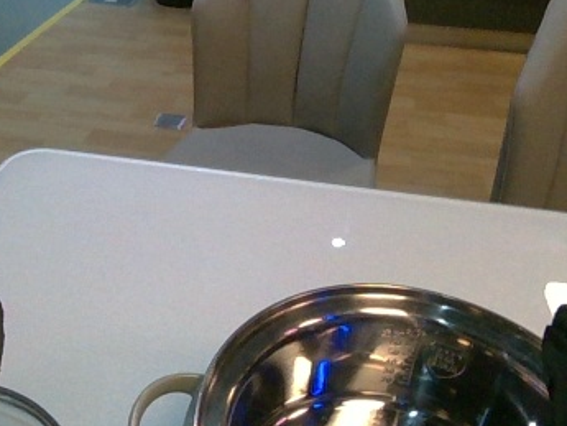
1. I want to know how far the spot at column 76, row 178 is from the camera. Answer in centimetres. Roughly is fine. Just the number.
80
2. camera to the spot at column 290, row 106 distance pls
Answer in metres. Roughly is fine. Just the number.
1.59
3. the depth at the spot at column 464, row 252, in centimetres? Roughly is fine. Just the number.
74
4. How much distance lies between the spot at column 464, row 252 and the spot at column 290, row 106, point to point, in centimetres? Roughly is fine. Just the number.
92
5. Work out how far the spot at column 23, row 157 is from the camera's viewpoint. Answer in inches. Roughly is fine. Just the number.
33
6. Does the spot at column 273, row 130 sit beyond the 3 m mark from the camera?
No.
